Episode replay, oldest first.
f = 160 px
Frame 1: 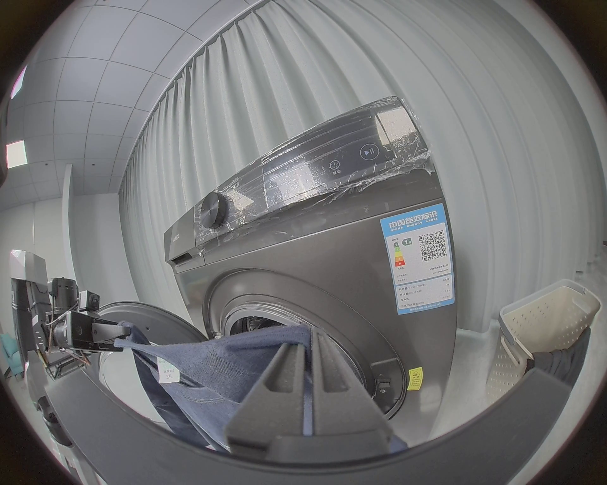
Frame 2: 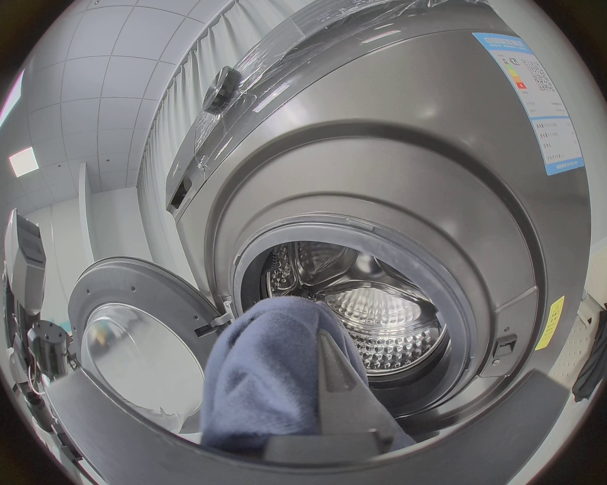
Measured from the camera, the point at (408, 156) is 8.8 cm away.
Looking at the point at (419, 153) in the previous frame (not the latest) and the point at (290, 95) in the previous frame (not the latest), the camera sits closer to the point at (419, 153) in the previous frame (not the latest).
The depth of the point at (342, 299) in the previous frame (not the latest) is 19.2 cm.
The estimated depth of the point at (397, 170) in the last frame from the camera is 9.6 cm.
